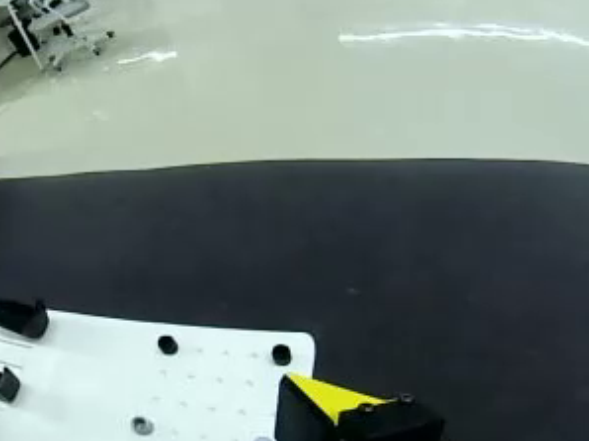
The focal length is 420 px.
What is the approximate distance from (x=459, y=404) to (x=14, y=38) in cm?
424.8

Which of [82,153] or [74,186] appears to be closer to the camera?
[74,186]

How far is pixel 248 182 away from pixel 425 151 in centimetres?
128.8

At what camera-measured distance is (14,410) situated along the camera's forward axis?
9.40 inches

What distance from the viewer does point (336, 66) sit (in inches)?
79.96

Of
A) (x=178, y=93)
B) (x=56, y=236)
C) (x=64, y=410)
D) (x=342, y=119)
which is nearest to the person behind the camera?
(x=64, y=410)

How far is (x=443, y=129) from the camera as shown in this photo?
1.599 meters

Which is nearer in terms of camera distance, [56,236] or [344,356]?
[344,356]

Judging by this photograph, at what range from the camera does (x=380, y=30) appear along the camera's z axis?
2.262 meters

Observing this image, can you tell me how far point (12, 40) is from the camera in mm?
3038

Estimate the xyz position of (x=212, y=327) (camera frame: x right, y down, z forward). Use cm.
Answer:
(-5.7, 7.6, 28.9)

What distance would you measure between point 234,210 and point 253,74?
6.184ft

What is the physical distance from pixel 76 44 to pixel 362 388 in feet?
11.334

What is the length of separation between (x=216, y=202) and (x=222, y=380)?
172 millimetres

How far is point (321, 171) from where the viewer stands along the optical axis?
0.388 meters

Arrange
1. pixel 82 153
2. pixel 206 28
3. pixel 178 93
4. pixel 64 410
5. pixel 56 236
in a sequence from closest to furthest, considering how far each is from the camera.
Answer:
pixel 64 410 → pixel 56 236 → pixel 82 153 → pixel 178 93 → pixel 206 28

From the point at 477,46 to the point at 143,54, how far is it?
2115mm

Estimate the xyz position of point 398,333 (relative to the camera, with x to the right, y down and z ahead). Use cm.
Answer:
(7.5, 7.3, 27.4)

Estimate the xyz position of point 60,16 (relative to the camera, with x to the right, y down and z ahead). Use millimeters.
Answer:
(-1562, -1534, 2431)

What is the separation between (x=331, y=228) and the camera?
1.118 feet

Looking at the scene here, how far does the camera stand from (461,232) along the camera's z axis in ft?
1.060

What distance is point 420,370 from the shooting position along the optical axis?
0.834 feet
